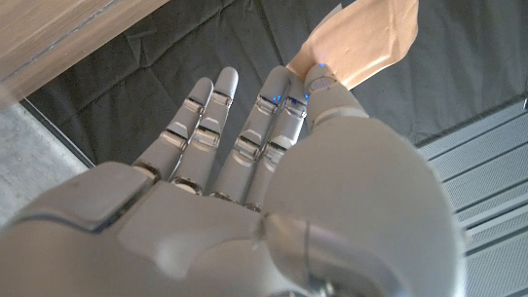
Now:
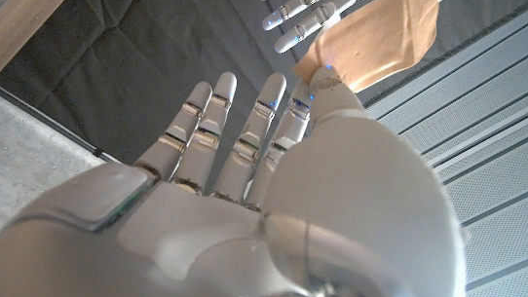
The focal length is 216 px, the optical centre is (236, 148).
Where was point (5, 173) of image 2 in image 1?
[12, 183]
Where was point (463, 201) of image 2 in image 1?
[470, 284]
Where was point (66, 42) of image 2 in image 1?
[101, 73]
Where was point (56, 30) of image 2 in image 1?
[96, 63]
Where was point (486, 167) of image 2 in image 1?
[492, 250]
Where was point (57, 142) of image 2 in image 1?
[68, 161]
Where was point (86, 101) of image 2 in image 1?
[105, 127]
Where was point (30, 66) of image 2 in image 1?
[64, 89]
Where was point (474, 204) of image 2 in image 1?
[483, 290]
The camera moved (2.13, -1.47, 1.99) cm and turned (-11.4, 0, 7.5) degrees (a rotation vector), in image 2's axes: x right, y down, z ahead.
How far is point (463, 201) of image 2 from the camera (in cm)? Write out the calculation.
Same point in image 1: (470, 284)
Lens distortion: small, but non-square pixels can throw off triangulation
Depth by eye ~ 114.0 cm
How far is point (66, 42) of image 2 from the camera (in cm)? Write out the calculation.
Same point in image 1: (101, 73)
Lens distortion: small, but non-square pixels can throw off triangulation
Depth by eye ~ 62.0 cm
